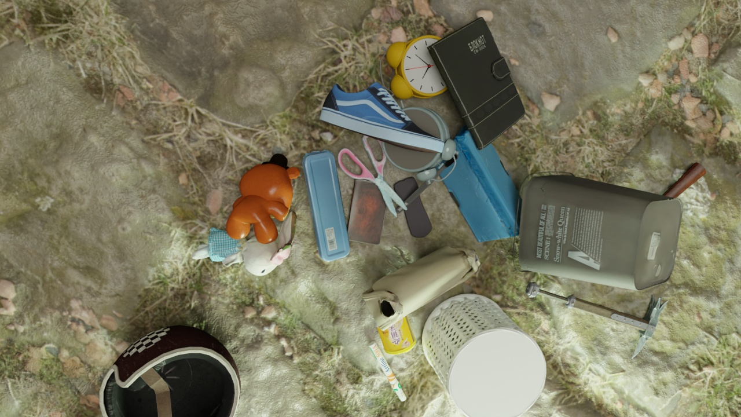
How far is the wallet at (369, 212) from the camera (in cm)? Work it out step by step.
Edge pixels: (373, 182), (362, 243)
Physical size ≈ 12.0 cm
Size in pixels = √((373 - 362)² + (243 - 182)²) = 62 px
Focal length ≈ 530 px
Depth = focal length · physical size / size in pixels = 530 · 12.0 / 62 = 102.6 cm
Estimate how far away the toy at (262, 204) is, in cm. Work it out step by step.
Edge pixels: (285, 156), (258, 241)
Physical size ≈ 16.1 cm
Size in pixels = √((285 - 258)² + (241 - 156)²) = 89 px
Depth = focal length · physical size / size in pixels = 530 · 16.1 / 89 = 95.9 cm
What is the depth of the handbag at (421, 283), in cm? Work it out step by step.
Edge pixels: (369, 311), (472, 250)
Physical size ≈ 21.8 cm
Size in pixels = √((472 - 369)² + (311 - 250)²) = 120 px
Depth = focal length · physical size / size in pixels = 530 · 21.8 / 120 = 96.3 cm
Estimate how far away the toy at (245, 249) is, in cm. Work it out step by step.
Edge pixels: (191, 257), (294, 236)
Physical size ≈ 19.5 cm
Size in pixels = √((294 - 191)² + (257 - 236)²) = 105 px
Depth = focal length · physical size / size in pixels = 530 · 19.5 / 105 = 98.4 cm
